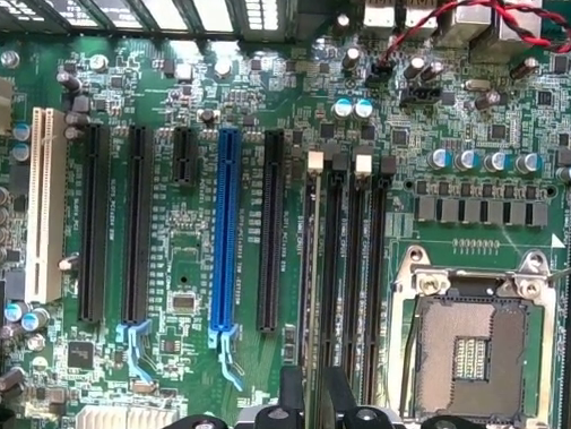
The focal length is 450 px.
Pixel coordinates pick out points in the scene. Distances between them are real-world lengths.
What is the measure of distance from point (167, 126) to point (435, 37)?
0.13 m

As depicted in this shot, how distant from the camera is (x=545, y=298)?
0.21m

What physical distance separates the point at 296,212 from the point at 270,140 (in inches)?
1.37

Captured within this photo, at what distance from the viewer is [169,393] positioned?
0.681 ft

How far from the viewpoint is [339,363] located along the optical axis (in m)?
0.21

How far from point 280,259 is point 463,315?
0.289 ft

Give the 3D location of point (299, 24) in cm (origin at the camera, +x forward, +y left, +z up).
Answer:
(20.6, -0.6, 8.8)

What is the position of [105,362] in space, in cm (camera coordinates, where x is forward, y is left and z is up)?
(20.8, 8.5, -7.0)

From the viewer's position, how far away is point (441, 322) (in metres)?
0.21

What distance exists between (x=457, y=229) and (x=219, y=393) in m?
0.14

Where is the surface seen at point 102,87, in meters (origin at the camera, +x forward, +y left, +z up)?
(0.206, 0.086, 0.059)

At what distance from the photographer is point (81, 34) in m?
0.21

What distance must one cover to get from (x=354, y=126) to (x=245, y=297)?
94 mm

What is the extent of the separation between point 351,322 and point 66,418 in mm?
142

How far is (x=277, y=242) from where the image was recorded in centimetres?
20.5

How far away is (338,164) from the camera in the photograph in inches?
7.45

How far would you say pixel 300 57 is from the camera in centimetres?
20.7

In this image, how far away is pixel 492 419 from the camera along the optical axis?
20.7 centimetres
